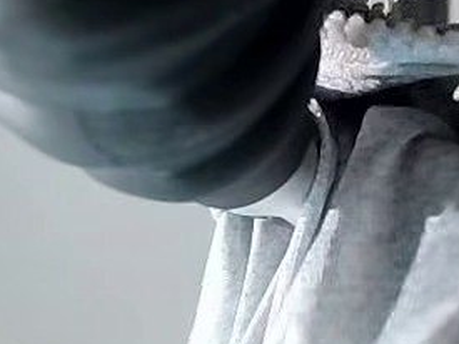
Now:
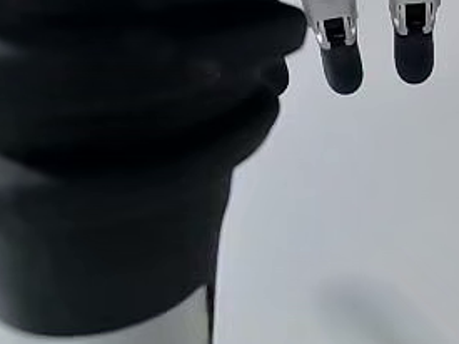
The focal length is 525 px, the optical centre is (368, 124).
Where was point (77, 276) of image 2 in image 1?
on the gripper
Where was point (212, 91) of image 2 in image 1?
on the gripper
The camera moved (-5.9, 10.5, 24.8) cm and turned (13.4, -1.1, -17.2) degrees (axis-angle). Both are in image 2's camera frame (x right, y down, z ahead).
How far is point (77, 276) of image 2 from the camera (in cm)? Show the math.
Match in image 1: it moves with the camera, so can't triangulate
Depth by eye ≈ 6.0 cm
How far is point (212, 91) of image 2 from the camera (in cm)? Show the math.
Match in image 1: it moves with the camera, so can't triangulate
Depth by eye ≈ 6.0 cm
